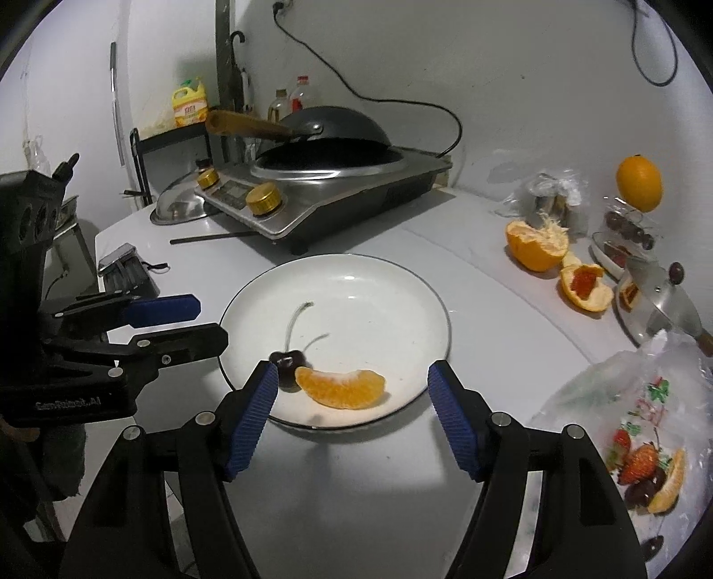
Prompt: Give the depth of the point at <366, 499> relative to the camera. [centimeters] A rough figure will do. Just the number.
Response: 13

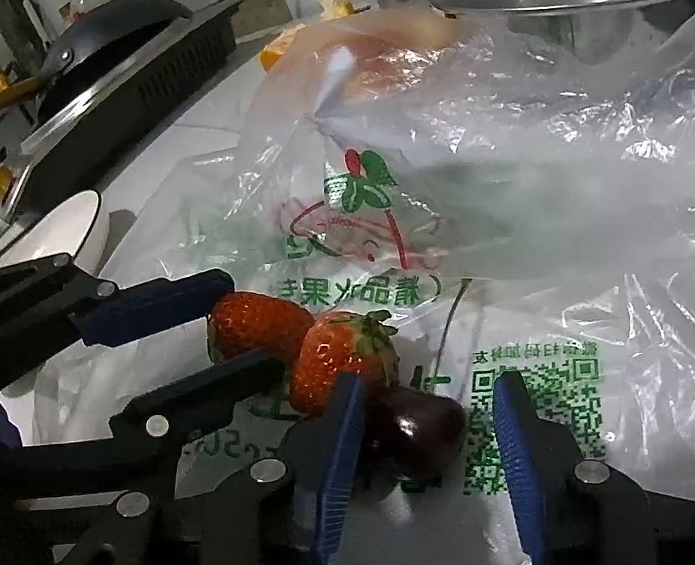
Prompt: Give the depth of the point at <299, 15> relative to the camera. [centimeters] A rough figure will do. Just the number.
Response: 61

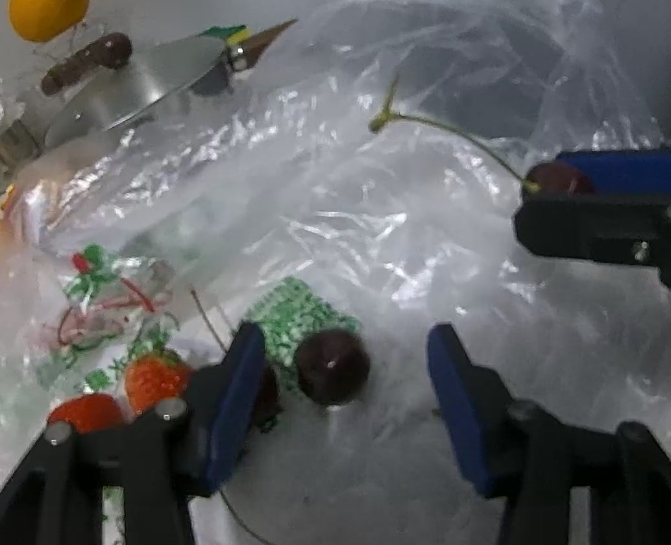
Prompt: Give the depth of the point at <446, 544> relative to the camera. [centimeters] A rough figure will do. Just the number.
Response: 11

